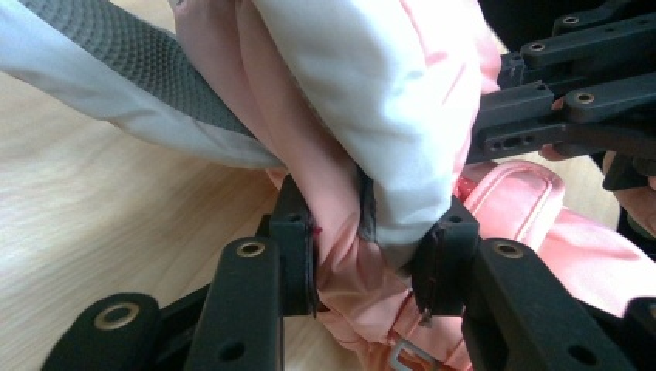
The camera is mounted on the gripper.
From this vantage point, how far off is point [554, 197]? I'd say 96 millimetres.
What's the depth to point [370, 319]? 93 millimetres from the camera.
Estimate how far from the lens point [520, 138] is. About 108 millimetres.
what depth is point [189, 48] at Estimated at 79 millimetres.
